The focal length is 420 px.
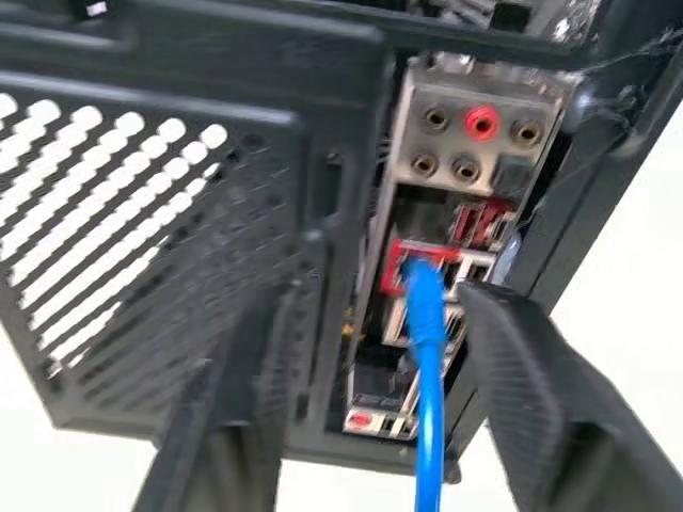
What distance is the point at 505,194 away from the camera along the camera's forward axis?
11.9 centimetres

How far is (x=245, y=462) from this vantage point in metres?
0.062

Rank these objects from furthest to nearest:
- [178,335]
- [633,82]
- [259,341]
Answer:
[178,335] → [633,82] → [259,341]

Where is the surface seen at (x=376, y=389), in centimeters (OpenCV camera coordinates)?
(1.7, 5.6, 17.7)

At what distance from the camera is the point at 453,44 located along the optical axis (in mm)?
94

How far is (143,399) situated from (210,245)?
93mm

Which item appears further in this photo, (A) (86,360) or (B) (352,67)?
(A) (86,360)

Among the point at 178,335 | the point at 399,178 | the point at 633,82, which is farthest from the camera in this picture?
the point at 178,335

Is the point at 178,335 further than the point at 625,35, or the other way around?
the point at 178,335

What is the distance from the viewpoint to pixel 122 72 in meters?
0.100

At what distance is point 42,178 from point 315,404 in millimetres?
132

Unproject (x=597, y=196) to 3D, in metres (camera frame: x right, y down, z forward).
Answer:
(0.069, -0.016, 0.110)

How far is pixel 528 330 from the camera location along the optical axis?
72mm

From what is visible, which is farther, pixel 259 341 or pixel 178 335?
pixel 178 335

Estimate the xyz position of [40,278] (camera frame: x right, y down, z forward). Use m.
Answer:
(-0.102, 0.008, 0.142)

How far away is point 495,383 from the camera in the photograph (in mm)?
77

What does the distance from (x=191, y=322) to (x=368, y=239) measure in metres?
0.072

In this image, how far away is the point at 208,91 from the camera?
0.334 ft

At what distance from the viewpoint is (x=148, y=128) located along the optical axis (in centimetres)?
10.8

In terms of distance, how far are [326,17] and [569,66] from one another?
0.182 ft

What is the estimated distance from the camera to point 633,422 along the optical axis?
5.8 cm

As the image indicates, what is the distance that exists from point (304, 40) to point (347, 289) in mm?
77
